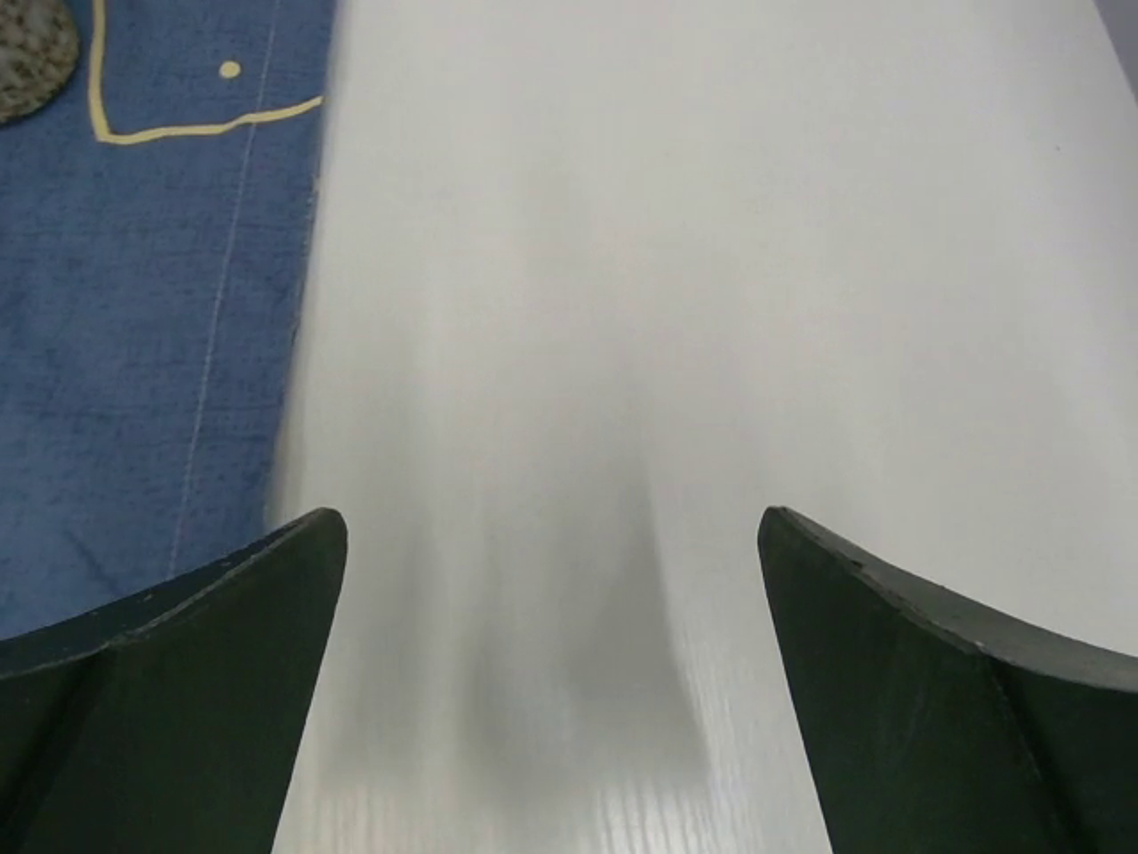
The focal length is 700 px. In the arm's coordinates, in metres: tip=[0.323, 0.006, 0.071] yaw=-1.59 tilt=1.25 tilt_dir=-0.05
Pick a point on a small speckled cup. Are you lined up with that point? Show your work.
Small speckled cup: pixel (38, 27)
Going straight down, the gripper lands at: (536, 573)
Gap right in the picture: about -0.159 m
Gap up in the picture: about 0.160 m
Picture right, in the arm's axes = (cos(yaw), sin(yaw)) = (cos(-1.59), sin(-1.59)) = (-0.019, -1.000)
Picture up, in the arm's axes = (-sin(yaw), cos(yaw)) = (1.000, -0.019)
Move = gap right * picture right + gap up * picture up = -0.159 * (-0.019, -1.000) + 0.160 * (1.000, -0.019) = (0.163, 0.156) m
New position = tip + move = (0.323, 0.006) + (0.163, 0.156) = (0.486, 0.162) m
Distance to move = sqrt(0.163^2 + 0.156^2) = 0.226 m
Lined up (within 0.02 m)? 0.226 >= 0.02, so no
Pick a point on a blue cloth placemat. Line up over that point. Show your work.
Blue cloth placemat: pixel (160, 187)
Going straight down, the gripper lands at: (536, 573)
Gap right in the picture: about -0.124 m
Gap up in the picture: about 0.121 m
Picture right, in the arm's axes = (cos(yaw), sin(yaw)) = (cos(-1.59), sin(-1.59)) = (-0.019, -1.000)
Picture up, in the arm's axes = (-sin(yaw), cos(yaw)) = (1.000, -0.019)
Move = gap right * picture right + gap up * picture up = -0.124 * (-0.019, -1.000) + 0.121 * (1.000, -0.019) = (0.123, 0.122) m
New position = tip + move = (0.323, 0.006) + (0.123, 0.122) = (0.446, 0.128) m
Distance to move = sqrt(0.123^2 + 0.122^2) = 0.173 m
Lined up before moving (within 0.02 m)? 0.173 >= 0.02, so no
